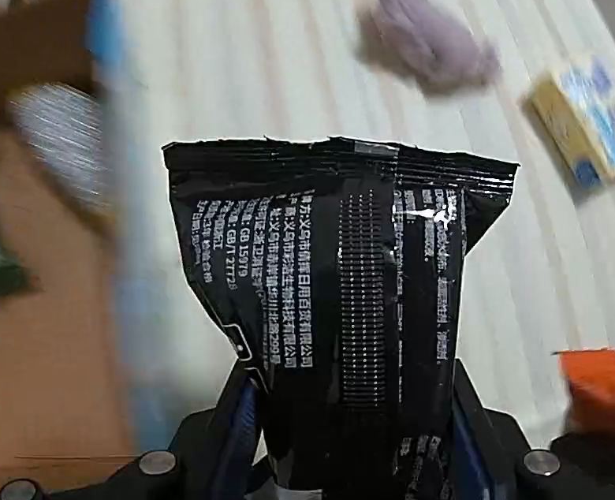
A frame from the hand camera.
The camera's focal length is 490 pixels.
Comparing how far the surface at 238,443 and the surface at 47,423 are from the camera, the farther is the surface at 47,423.
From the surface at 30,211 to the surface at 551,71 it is 397 mm.
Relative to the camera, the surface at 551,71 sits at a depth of 325 mm.
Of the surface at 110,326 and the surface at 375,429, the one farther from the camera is the surface at 110,326.
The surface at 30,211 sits 287 mm from the camera.
